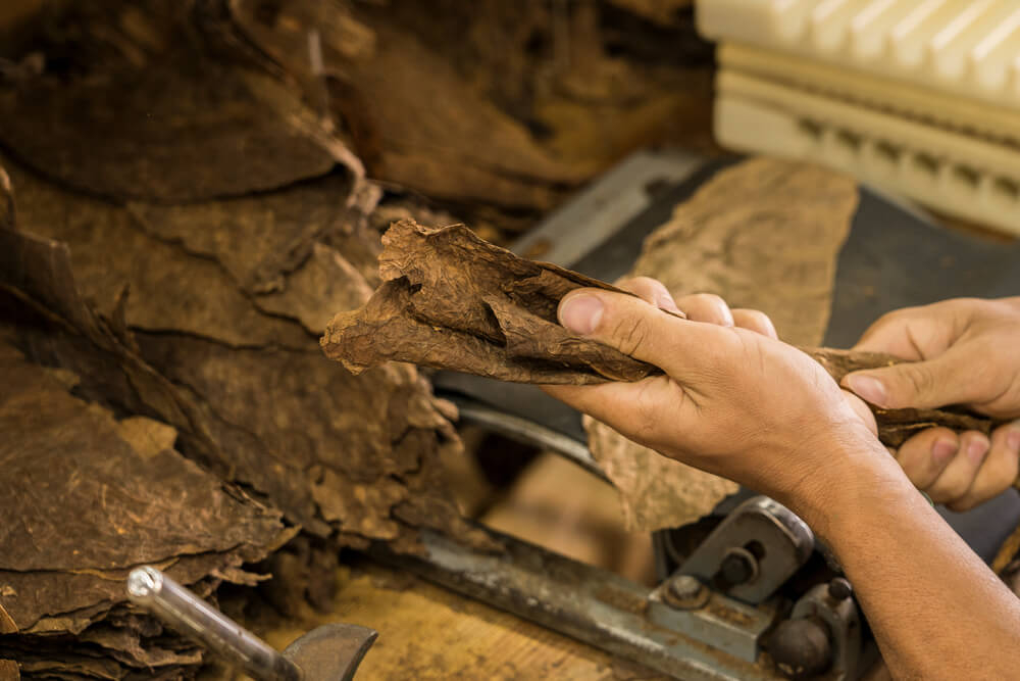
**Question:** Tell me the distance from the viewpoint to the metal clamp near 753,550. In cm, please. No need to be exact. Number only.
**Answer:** 75

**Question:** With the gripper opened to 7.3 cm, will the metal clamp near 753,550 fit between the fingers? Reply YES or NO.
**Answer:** YES.

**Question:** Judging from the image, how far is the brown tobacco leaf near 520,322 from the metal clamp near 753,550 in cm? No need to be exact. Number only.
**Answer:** 17

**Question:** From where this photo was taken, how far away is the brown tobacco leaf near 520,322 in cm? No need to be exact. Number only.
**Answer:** 67

